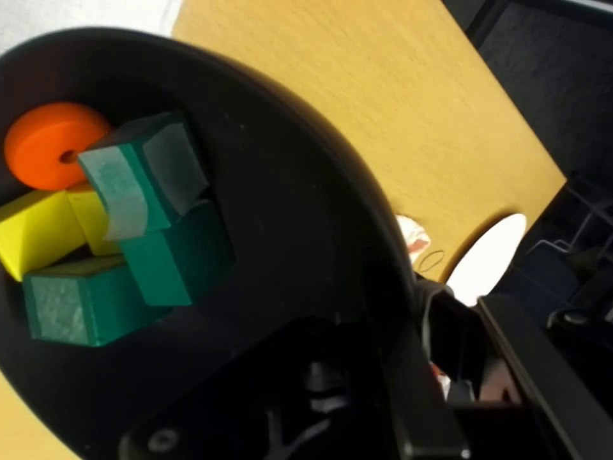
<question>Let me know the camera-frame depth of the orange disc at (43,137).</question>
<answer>14.9 centimeters</answer>
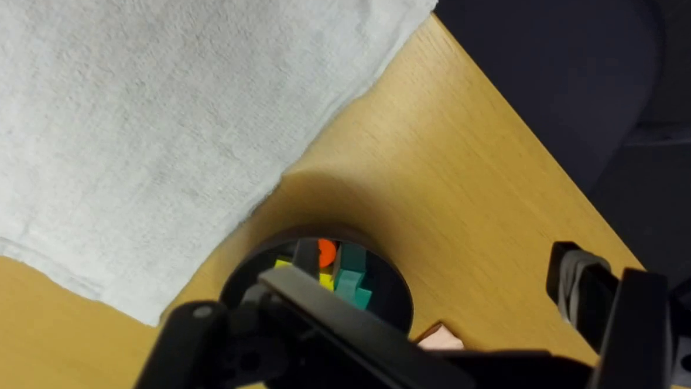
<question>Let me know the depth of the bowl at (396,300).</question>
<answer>40.6 centimeters</answer>
